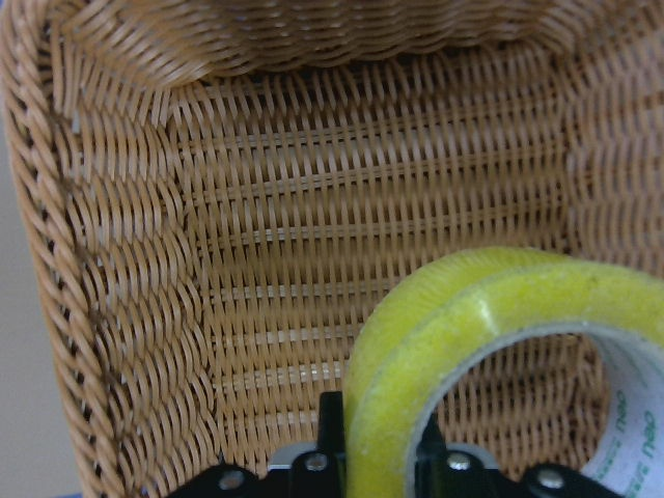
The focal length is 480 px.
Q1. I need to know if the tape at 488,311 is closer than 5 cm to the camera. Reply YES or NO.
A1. NO

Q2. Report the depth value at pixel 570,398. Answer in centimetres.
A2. I'd say 23.6 cm.

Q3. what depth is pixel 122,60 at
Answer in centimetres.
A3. That's 18.2 cm.

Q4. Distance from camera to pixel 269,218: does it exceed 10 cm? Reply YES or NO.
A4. YES

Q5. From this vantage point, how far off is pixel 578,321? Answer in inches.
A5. Pixel 578,321 sits about 4.5 in away.

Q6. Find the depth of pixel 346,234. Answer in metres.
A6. It's about 0.225 m away.

